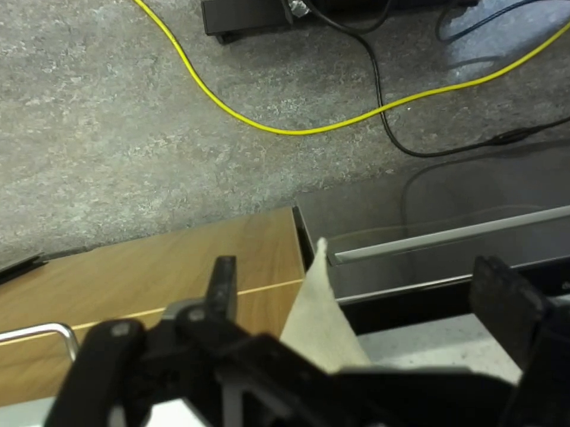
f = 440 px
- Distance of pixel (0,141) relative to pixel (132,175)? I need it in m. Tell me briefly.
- The vector from pixel (132,175) to pixel (0,141) has a length of 0.346 m.
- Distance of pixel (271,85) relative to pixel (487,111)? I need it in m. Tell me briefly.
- The vector from pixel (487,111) to pixel (271,85) has a length of 0.506 m.
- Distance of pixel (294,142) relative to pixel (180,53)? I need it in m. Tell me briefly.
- The vector from pixel (180,53) to pixel (294,142) has a length of 0.351 m.
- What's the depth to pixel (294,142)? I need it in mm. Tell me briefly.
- Pixel (294,142) lies at roughly 1068 mm from the camera.
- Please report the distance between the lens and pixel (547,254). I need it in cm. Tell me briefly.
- The distance from the camera to pixel (547,254) is 25.6 cm.
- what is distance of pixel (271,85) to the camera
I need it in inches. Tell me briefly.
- Pixel (271,85) lies at roughly 41.4 in from the camera.
